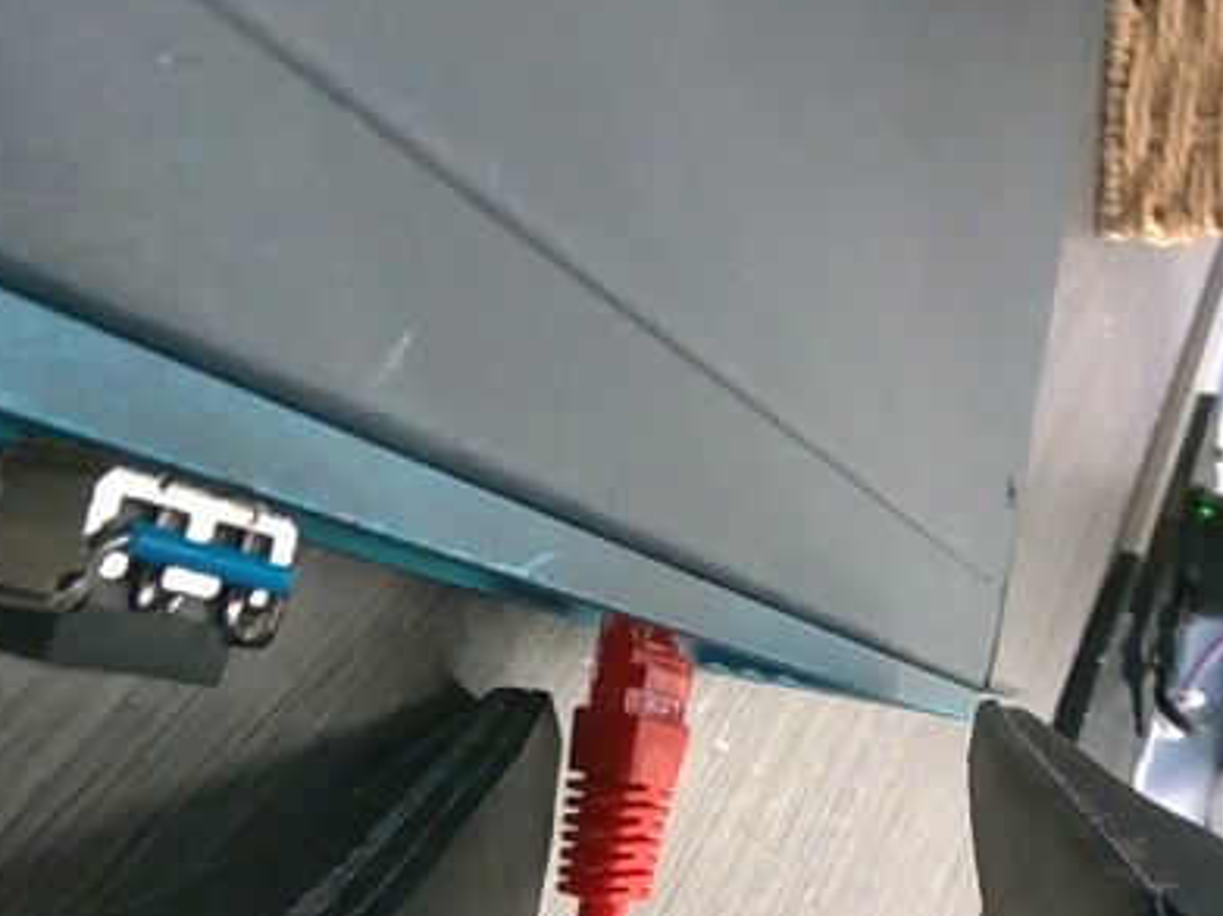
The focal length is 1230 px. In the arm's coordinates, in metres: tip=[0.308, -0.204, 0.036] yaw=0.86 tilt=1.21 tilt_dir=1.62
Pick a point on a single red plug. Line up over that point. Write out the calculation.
Single red plug: pixel (624, 726)
Where the gripper would land: (557, 688)
Gap right in the image ~ -0.015 m (measured parallel to the ground, though from here the point appears right of the landing spot)
Gap up in the image ~ 0.002 m
Image right, in the arm's axes = (cos(yaw), sin(yaw)) = (cos(0.86), sin(0.86)) = (0.652, 0.758)
Image up, in the arm's axes = (-sin(yaw), cos(yaw)) = (-0.758, 0.652)
Move = gap right * image right + gap up * image up = -0.015 * (0.652, 0.758) + 0.002 * (-0.758, 0.652) = (-0.011, -0.010) m
Goal = tip + move = (0.308, -0.204) + (-0.011, -0.010) = (0.297, -0.214) m
Length of the move = sqrt((-0.011)**2 + (-0.010)**2) = 0.015 m
Lined up to begin with (within 0.02 m)? 0.015 < 0.02, so yes
